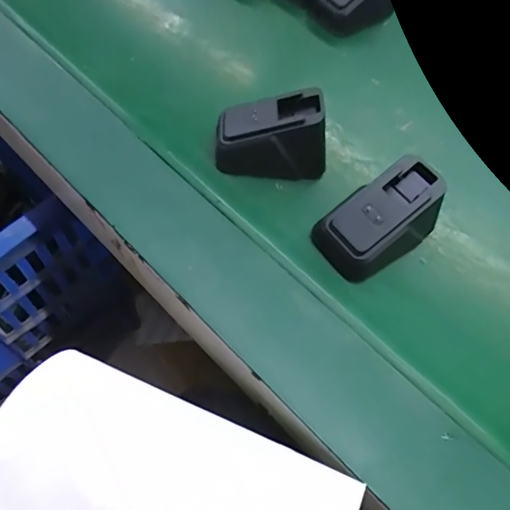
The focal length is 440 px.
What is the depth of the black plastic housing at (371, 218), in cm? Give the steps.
Endpoints: (327, 260), (442, 176)
Real size ≈ 7.7 cm
Size in the image = √((442 - 327)² + (260 - 176)²) = 142 px
Distance from the camera = focal length · real size / size in the image = 440 · 7.7 / 142 = 23.9 cm
